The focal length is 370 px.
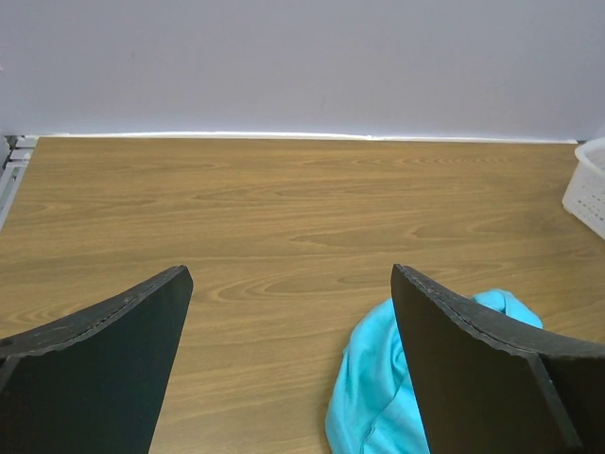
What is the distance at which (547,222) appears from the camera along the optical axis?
0.635 m

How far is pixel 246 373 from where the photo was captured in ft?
1.268

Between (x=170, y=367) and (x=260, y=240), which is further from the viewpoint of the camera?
(x=260, y=240)

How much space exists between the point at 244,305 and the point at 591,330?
467 millimetres

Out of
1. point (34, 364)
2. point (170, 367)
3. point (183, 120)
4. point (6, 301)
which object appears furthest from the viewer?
point (183, 120)

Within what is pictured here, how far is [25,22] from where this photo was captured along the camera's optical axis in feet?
1.581

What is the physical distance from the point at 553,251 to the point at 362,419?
1.457 ft

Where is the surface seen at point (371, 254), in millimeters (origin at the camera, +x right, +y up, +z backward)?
(94, -32, -522)

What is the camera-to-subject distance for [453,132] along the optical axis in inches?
30.47

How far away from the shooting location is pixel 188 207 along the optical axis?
524mm

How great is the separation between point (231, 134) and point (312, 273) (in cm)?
31.6

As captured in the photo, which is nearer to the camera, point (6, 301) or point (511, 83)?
point (6, 301)

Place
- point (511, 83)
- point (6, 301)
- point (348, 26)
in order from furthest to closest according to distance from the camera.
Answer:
point (511, 83)
point (348, 26)
point (6, 301)

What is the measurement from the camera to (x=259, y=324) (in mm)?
425

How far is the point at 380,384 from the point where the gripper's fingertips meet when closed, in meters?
0.261

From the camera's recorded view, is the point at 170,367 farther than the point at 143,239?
No

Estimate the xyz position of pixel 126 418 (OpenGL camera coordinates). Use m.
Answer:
(-0.048, -0.050, -0.098)

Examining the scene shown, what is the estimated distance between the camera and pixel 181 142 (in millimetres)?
615

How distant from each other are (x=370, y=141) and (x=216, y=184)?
316 mm

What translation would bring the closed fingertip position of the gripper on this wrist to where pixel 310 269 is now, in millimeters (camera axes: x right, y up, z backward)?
(13, -32, -339)

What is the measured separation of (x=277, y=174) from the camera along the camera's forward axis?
602 millimetres

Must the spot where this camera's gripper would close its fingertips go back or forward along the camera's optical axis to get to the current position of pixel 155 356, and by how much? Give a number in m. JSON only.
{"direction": "back", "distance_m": 0.033}

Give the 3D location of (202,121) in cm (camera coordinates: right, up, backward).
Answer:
(-17.7, 19.1, -63.6)

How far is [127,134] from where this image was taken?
0.615 meters

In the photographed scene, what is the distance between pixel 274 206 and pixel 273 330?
19.9 cm

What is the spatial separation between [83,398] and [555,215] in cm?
75.9

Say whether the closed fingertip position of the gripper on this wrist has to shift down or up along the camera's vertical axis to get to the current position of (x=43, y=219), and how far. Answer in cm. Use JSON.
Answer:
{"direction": "up", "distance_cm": 3.2}
